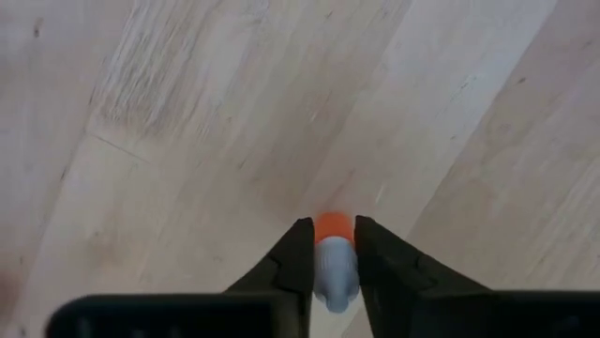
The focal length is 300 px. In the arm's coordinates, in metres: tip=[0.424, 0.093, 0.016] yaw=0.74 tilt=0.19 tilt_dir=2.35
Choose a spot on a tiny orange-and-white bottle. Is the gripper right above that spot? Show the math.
Tiny orange-and-white bottle: pixel (335, 258)
Going straight down, the gripper lands at: (330, 225)
Offset right in the image ≈ 0.000 m
Offset up in the image ≈ -0.004 m
Image right, in the arm's axes = (cos(yaw), sin(yaw)) = (cos(0.74), sin(0.74)) = (0.738, 0.674)
Image up, in the arm's axes = (-sin(yaw), cos(yaw)) = (-0.674, 0.738)
Move = offset right * image right + offset up * image up = 0.000 * (0.738, 0.674) + (-0.004) * (-0.674, 0.738) = (0.003, -0.003) m
Goal = tip + move = (0.424, 0.093) + (0.003, -0.003) = (0.427, 0.090) m
Length of the move = sqrt(0.003^2 + (-0.003)^2) = 0.004 m
Lined up (within 0.02 m)? 0.004 < 0.02, so yes
